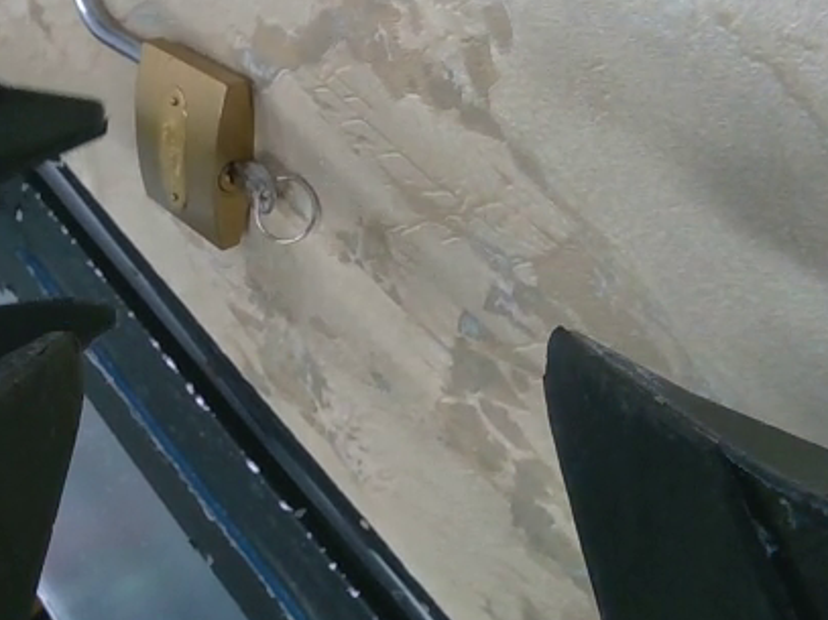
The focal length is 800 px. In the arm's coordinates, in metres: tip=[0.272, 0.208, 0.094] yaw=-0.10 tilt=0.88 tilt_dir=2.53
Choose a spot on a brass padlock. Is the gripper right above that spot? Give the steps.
Brass padlock: at (192, 102)
Where the gripper would land: (560, 214)
Offset right in the picture ≈ -0.142 m
Offset up in the picture ≈ 0.000 m
Picture right, in the arm's axes = (cos(yaw), sin(yaw)) = (cos(-0.10), sin(-0.10)) = (0.995, -0.100)
Picture up, in the arm's axes = (-sin(yaw), cos(yaw)) = (0.100, 0.995)
Move = offset right · picture right + offset up · picture up = -0.142 · (0.995, -0.100) + 0.000 · (0.100, 0.995) = (-0.141, 0.014) m
New position = tip + move = (0.272, 0.208) + (-0.141, 0.014) = (0.131, 0.222) m
Distance to move = √((-0.141)² + 0.014²) = 0.142 m
Lined up (within 0.02 m)? 0.142 ≥ 0.02, so no
